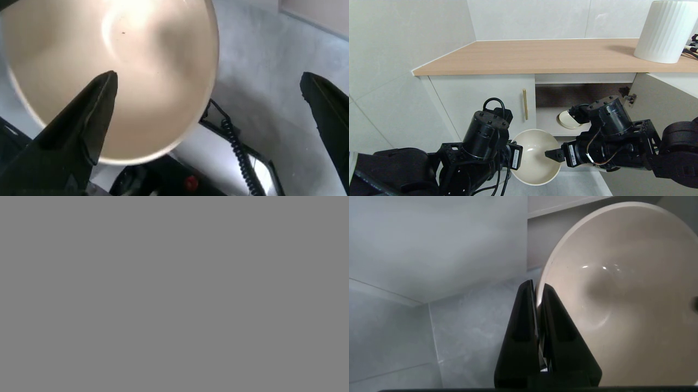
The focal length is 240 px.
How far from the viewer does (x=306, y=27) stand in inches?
25.21

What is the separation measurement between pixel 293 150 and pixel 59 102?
0.643 meters

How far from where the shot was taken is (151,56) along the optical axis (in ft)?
0.584

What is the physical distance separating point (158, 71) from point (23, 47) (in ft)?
0.285

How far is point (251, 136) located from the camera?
699mm

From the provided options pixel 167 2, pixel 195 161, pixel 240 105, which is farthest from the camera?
pixel 240 105

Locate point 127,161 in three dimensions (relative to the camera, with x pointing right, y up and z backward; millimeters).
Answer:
(-28, -39, -155)

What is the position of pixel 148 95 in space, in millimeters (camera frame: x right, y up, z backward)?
(-19, 2, -181)

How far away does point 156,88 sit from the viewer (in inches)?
7.04

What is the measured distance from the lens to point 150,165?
567mm

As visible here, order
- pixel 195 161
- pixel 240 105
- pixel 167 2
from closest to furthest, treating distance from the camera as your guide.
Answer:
pixel 167 2 < pixel 195 161 < pixel 240 105

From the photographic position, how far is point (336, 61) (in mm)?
610

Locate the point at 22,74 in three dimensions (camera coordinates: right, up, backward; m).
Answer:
(-0.096, 0.015, -0.161)

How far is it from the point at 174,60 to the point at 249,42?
0.598 meters

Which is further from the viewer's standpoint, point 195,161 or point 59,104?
point 195,161

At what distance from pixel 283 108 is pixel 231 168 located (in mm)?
284

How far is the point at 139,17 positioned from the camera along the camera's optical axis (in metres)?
0.170

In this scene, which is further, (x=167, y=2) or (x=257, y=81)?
(x=257, y=81)

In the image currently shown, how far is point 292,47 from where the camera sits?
65.5 centimetres

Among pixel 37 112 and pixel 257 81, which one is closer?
pixel 37 112

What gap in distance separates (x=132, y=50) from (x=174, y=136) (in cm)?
7.5

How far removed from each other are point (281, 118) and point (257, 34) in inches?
9.92

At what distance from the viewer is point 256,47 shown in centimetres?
69.6
